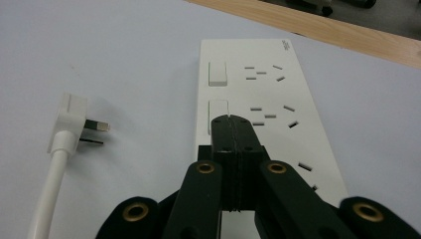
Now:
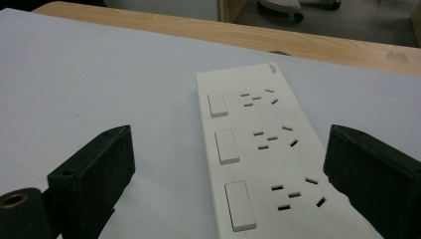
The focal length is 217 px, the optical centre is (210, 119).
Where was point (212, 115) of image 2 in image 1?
[210, 83]
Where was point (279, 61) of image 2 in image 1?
[294, 40]
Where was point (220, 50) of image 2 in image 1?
[234, 22]
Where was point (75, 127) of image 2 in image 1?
[69, 80]
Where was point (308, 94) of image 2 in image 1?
[320, 79]
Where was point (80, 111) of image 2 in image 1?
[77, 64]
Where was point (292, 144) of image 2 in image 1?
[291, 126]
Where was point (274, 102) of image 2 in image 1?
[280, 79]
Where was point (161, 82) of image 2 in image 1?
[165, 46]
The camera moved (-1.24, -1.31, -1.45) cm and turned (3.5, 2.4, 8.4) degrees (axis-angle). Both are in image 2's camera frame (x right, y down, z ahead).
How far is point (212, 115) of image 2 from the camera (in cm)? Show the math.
Same point in image 1: (210, 83)
Lens distortion: small
With the camera's turn undone = (210, 83) rotated by (-3.5, -2.4, -8.4) degrees = (197, 97)
Parallax in y = 97 - 115 = -18 px
Pixels from centre = 97 - 119 = -22 px
Depth = (focal length * move down - pixels from centre * move ahead) / parallax = (217 * (-1.31) - (-22) * (-1.45)) / (-18) = (-284.27 - 31.9) / (-18) = -316.17 / (-18) = 17.6 cm
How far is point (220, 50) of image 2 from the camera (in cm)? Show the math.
Same point in image 1: (234, 22)
Lens distortion: small
With the camera's turn undone = (234, 22) rotated by (-3.5, -2.4, -8.4) degrees = (211, 36)
Parallax in y = 36 - 50 = -14 px
Pixels from centre = 36 - 119 = -83 px
Depth = (focal length * move down - pixels from centre * move ahead) / parallax = (217 * (-1.31) - (-83) * (-1.45)) / (-14) = (-284.27 - 120.35) / (-14) = -404.62 / (-14) = 28.9 cm
